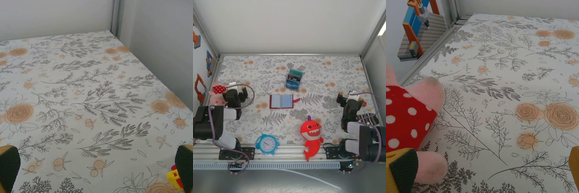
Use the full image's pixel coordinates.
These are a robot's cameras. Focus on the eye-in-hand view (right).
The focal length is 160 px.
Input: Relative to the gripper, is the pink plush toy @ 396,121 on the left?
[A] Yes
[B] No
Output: A
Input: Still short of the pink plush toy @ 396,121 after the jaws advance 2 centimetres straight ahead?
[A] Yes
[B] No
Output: A
